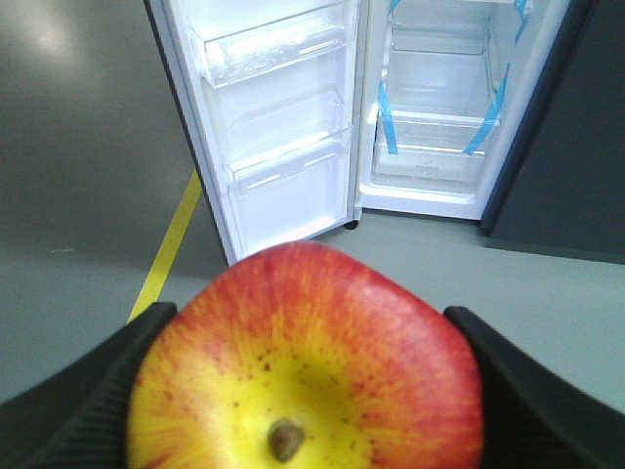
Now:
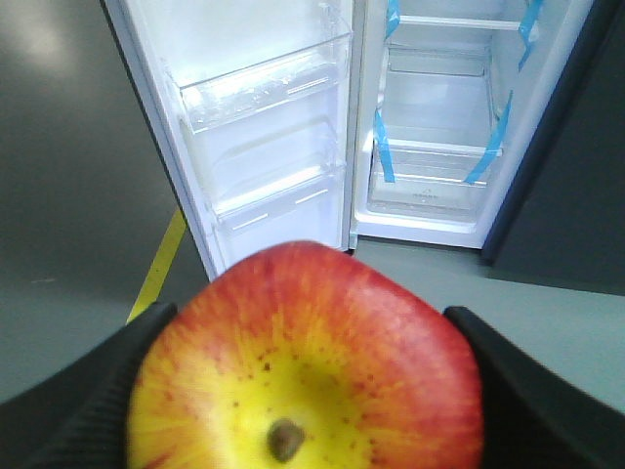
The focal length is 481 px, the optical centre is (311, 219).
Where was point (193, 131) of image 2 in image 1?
[214, 86]
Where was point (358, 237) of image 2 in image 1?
[363, 210]
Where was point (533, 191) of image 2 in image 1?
[529, 156]
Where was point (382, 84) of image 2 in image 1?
[386, 60]
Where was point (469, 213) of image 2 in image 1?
[468, 185]
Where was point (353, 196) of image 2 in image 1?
[358, 166]
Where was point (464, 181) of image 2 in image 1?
[463, 151]
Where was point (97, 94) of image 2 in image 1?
[108, 78]
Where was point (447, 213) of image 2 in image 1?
[448, 185]
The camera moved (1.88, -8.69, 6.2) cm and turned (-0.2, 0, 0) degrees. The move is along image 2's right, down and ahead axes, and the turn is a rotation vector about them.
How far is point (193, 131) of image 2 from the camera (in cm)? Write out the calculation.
Same point in image 1: (214, 86)
Lens distortion: small
With the camera's turn undone = (214, 86) rotated by (0.2, 0, 0) degrees = (214, 84)
Disparity in y = 84 - 131 = -47 px
Pixels from centre = 84 - 219 = -135 px
Depth = (focal length · move down - pixels from centre · move ahead) / disparity = (481 · (-8.69) - (-135) · 6.2) / (-47) = (-4179.89 - (-837)) / (-47) = -3342.89 / (-47) = 71.1 cm
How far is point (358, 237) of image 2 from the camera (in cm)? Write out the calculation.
Same point in image 1: (363, 210)
Lens distortion: small
With the camera's turn undone = (363, 210) rotated by (0.2, 0, 0) degrees = (363, 208)
Disparity in y = 208 - 237 = -29 px
Pixels from centre = 208 - 219 = -11 px
Depth = (focal length · move down - pixels from centre · move ahead) / disparity = (481 · (-8.69) - (-11) · 6.2) / (-29) = (-4179.89 - (-68.2)) / (-29) = -4111.69 / (-29) = 141.8 cm
